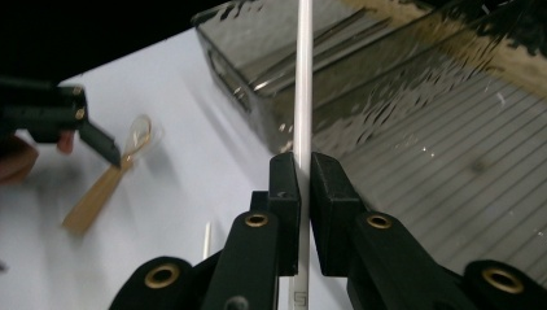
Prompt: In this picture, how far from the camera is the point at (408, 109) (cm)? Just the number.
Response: 26.6

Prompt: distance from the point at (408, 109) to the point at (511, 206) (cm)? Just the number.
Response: 11.1

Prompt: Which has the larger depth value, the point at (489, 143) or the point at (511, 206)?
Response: point at (489, 143)

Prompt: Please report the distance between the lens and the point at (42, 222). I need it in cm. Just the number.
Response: 25.4

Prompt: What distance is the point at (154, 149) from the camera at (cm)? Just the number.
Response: 29.0

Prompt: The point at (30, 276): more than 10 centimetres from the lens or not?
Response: Yes

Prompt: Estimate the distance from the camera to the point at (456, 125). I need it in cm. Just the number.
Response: 25.8

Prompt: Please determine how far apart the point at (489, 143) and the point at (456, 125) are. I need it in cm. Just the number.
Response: 3.0

